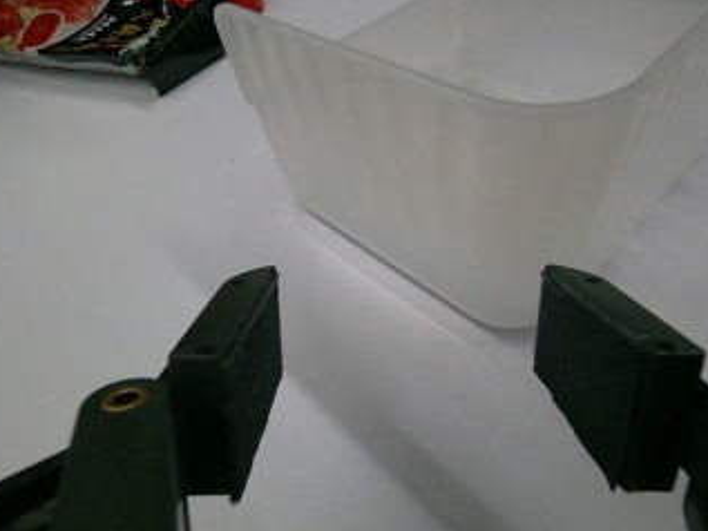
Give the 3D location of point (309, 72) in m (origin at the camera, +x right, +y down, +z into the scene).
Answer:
(-0.012, -0.053, 0.133)

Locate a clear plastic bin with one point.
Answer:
(454, 188)

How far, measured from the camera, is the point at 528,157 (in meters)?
0.099

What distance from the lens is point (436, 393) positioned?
15.4 cm

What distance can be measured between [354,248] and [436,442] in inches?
3.40

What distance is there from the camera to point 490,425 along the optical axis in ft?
0.475

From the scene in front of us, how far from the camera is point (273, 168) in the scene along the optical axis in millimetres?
245

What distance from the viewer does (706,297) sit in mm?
163

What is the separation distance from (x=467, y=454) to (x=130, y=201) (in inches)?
7.75

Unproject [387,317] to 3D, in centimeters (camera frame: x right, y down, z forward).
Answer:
(1.2, 1.9, 17.6)

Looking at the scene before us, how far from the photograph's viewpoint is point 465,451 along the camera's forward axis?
0.141m

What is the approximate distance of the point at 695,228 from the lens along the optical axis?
0.600 feet

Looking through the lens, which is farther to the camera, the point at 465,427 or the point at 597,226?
the point at 465,427

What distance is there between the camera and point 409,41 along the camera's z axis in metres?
0.231

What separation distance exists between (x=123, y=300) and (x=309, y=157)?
98 mm

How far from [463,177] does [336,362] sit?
0.082m

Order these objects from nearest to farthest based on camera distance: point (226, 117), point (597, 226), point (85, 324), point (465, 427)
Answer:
point (597, 226) < point (465, 427) < point (85, 324) < point (226, 117)

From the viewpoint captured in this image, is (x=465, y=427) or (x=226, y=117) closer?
(x=465, y=427)
